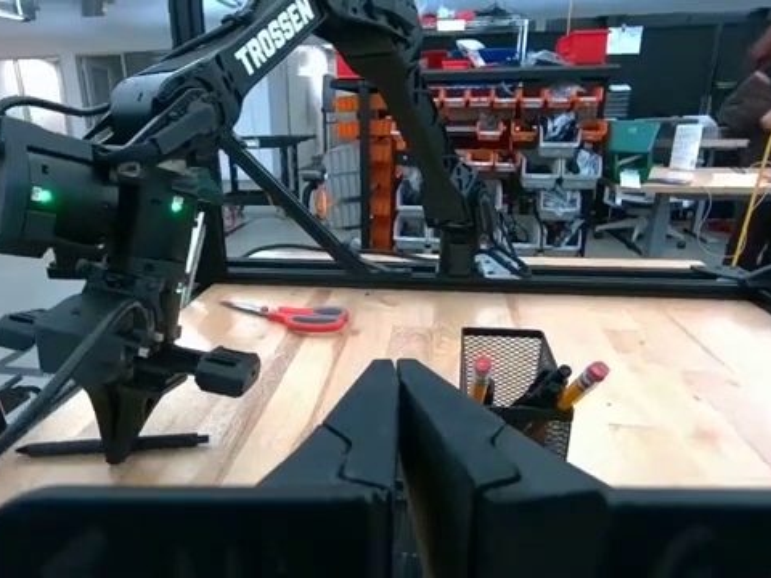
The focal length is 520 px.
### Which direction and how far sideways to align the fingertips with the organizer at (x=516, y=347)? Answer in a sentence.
Lining my fingers up with the organizer at (x=516, y=347) takes a sideways move of 104 millimetres to the right.

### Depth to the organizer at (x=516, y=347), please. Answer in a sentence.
The distance between the lens and the organizer at (x=516, y=347) is 342 millimetres.

